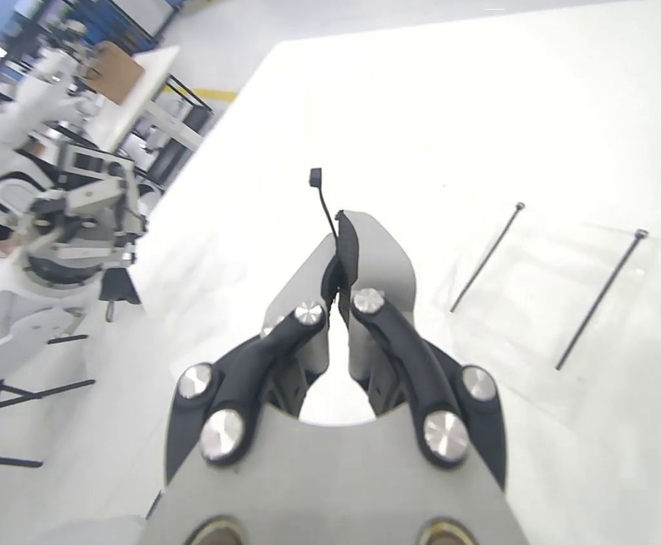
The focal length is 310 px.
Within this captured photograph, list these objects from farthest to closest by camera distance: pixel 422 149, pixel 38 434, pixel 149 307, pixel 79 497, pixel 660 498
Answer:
pixel 38 434 > pixel 79 497 > pixel 149 307 > pixel 422 149 > pixel 660 498

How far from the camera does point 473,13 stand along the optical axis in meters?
1.112

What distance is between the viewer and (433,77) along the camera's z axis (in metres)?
0.319

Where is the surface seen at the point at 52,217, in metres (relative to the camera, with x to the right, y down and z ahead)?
(-0.249, -0.052, 0.268)

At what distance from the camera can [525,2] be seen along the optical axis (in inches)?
38.83

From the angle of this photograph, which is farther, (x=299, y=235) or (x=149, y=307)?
(x=149, y=307)

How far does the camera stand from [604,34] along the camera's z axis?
0.724 feet

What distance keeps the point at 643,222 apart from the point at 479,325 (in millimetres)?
130

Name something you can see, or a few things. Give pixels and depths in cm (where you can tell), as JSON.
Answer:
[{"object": "clear plastic sheet", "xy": [546, 311]}, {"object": "thin black zip tie", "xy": [321, 199]}, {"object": "white table", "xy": [508, 104], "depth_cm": 25.6}]

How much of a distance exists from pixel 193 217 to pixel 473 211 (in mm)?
467

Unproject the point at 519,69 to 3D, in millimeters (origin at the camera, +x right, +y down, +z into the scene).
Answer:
(195, -207, 258)

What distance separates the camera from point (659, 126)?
0.187 meters

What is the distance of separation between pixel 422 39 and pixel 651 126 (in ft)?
0.940

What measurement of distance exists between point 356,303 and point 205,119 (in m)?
2.669

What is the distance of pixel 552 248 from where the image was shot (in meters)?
0.209

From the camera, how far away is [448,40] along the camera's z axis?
32.3 centimetres

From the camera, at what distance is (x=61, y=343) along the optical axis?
94.36 inches
